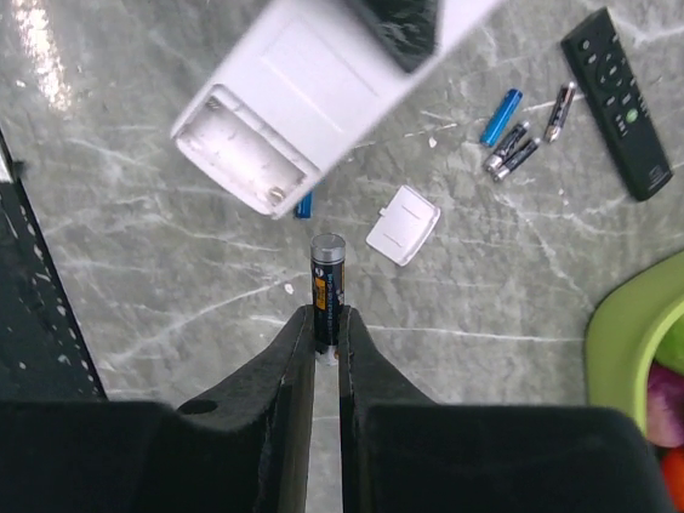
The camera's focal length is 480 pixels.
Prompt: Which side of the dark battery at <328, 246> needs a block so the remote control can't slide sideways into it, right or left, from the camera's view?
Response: right

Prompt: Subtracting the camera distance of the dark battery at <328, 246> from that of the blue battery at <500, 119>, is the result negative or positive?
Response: positive

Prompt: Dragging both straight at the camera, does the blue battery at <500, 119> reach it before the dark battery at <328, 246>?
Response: no

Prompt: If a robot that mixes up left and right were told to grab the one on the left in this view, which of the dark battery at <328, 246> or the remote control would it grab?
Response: the remote control

